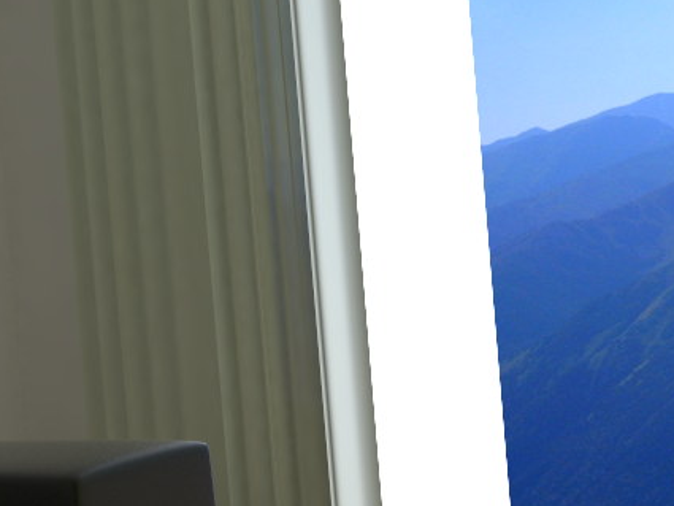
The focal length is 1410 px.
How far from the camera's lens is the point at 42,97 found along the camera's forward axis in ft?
15.0

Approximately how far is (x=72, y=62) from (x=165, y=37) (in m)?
0.39

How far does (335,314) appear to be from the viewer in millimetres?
3881

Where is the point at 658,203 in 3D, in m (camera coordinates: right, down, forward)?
(2.21, -0.34, 9.55)

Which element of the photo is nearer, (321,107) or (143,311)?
(321,107)

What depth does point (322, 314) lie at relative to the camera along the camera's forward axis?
3887 millimetres

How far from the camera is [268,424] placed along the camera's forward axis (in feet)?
13.1

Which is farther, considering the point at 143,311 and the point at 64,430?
the point at 64,430

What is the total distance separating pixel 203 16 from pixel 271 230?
26.0 inches

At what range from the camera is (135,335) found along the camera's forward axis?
4256mm

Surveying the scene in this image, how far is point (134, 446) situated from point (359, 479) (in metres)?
2.28

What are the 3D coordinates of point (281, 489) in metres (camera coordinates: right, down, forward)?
(-0.16, 0.67, 3.99)

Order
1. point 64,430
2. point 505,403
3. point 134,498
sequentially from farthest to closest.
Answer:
point 505,403 → point 64,430 → point 134,498

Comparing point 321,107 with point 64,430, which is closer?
point 321,107

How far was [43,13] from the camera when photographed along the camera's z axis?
179 inches

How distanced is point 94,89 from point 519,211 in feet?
18.6

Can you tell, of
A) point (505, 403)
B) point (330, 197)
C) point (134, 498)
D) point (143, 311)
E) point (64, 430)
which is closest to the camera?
point (134, 498)

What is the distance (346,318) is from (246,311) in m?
0.33

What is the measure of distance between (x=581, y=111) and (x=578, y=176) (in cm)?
45

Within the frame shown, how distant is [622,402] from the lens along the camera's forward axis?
960cm

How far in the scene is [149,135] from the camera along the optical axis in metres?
4.21

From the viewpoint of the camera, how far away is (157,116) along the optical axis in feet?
13.6

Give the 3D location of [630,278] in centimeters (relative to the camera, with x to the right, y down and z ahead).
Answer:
(202, 17, 958)
